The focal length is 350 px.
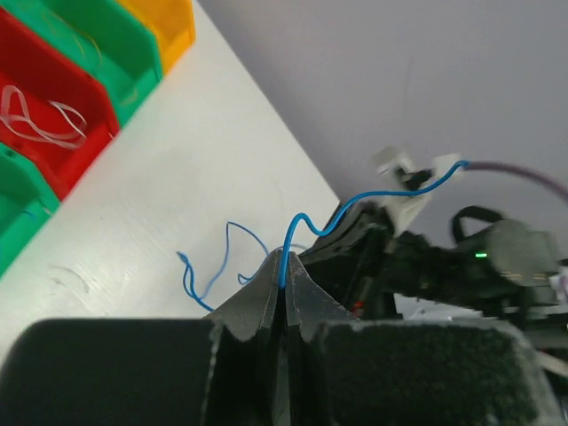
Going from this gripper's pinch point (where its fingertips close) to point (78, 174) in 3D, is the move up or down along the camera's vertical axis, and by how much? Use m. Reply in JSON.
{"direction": "up", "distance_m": 0.065}

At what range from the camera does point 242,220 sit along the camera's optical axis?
0.56 metres

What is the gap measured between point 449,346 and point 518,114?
0.68m

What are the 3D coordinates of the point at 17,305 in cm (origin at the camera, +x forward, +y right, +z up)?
(33.1, -25.9, -8.4)

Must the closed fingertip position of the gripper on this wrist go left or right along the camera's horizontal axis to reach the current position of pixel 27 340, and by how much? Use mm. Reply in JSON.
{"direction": "left", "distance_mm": 23}

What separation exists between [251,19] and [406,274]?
594mm

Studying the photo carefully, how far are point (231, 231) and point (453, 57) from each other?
0.46 m

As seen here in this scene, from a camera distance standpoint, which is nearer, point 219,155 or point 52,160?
point 52,160

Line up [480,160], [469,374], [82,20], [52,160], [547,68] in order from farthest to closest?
[480,160] → [547,68] → [82,20] → [52,160] → [469,374]

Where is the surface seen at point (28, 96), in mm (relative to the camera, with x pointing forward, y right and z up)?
(386, -289, 137)

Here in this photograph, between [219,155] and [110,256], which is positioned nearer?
[110,256]

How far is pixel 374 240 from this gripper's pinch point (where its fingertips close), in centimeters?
18.0

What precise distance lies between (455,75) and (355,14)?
200mm

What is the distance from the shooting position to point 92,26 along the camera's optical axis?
1.468ft

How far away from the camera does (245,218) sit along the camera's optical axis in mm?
566

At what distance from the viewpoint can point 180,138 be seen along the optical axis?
1.726ft

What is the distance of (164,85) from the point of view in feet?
1.76

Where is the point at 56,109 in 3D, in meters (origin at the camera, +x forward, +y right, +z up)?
(0.398, -0.266, 0.126)

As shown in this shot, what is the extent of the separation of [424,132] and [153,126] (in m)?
0.48

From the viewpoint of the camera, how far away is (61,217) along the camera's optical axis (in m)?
0.38

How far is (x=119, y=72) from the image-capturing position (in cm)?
48.1

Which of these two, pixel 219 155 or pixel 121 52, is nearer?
pixel 121 52

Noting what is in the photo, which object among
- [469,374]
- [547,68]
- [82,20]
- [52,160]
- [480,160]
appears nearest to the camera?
[469,374]

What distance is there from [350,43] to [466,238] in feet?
1.51

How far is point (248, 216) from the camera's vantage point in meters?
0.57

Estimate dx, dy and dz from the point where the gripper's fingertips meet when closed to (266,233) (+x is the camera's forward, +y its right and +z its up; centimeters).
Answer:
(43.8, -3.1, -0.9)

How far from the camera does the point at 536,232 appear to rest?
0.932 ft
